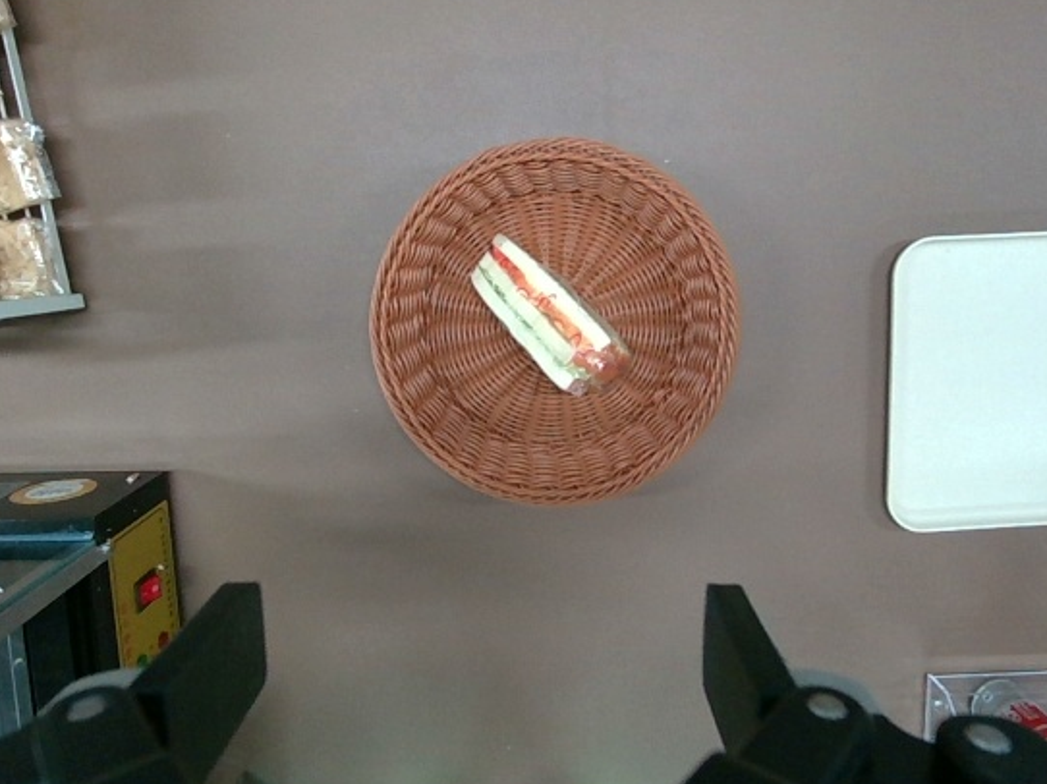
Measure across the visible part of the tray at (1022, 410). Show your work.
Real span ≈ 25.3 cm
Endpoints: (1022, 234), (1022, 524)
Span in the image = 524 − 234 = 290 px
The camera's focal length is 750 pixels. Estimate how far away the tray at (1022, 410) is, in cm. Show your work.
Distance from the camera = focal length × real span / span in the image = 750 × 25.3 / 290 = 65.4 cm
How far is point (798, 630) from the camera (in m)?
0.679
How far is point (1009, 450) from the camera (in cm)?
64.6
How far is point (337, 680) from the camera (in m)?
0.668
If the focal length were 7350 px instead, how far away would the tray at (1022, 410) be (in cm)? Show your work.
Distance from the camera = focal length × real span / span in the image = 7350 × 25.3 / 290 = 641.2 cm
